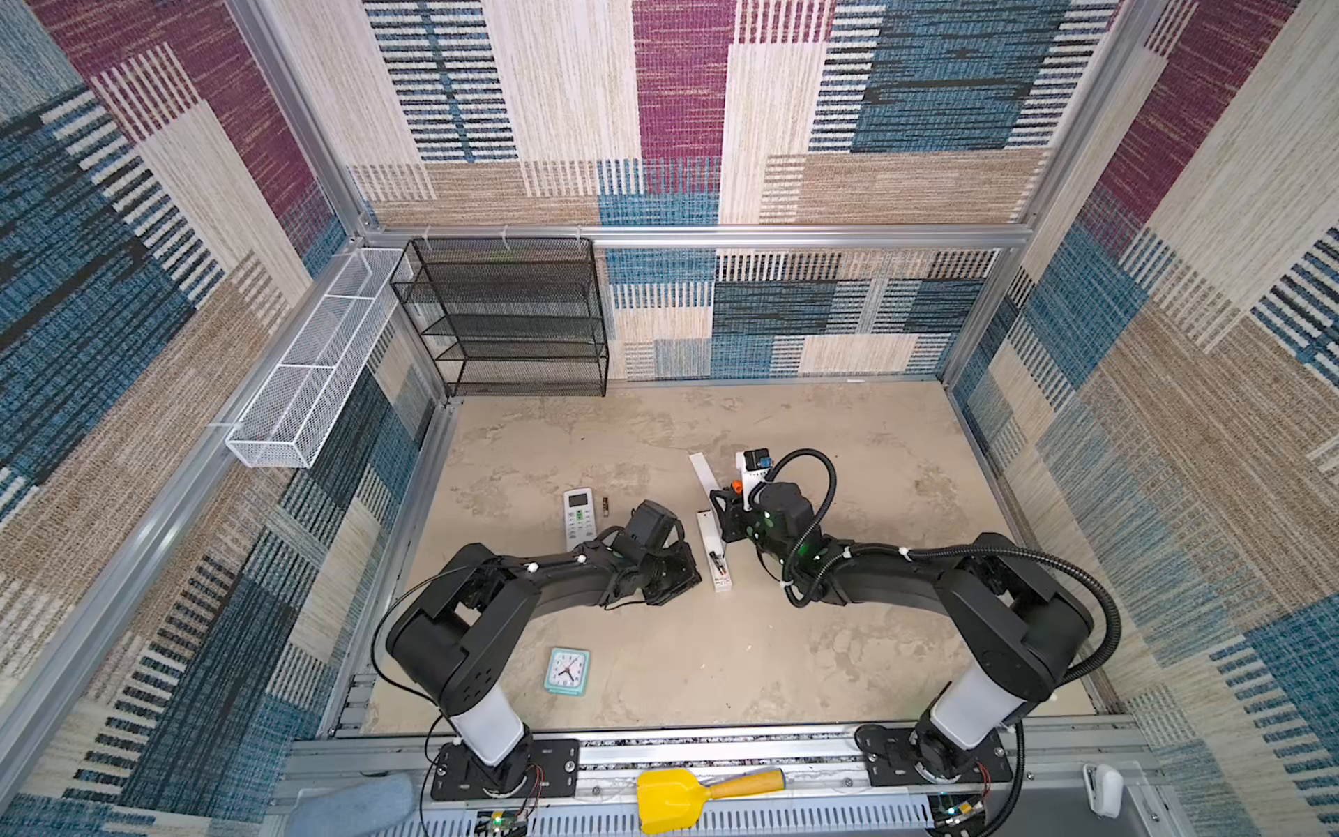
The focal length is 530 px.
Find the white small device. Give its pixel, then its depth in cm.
(1105, 786), 70.4 cm
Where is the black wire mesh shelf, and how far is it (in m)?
(498, 317), 1.129 m
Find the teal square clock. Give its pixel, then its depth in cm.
(567, 668), 81.6 cm
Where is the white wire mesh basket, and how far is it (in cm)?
(284, 427), 70.9 cm
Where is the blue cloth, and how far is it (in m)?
(355, 807), 0.685 m
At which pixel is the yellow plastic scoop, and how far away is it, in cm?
(669, 801), 71.2 cm
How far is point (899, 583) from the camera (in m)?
0.576
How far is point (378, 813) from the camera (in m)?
0.685
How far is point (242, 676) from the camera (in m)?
0.685
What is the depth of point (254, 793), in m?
0.694
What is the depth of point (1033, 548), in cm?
100.6
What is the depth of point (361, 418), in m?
0.960
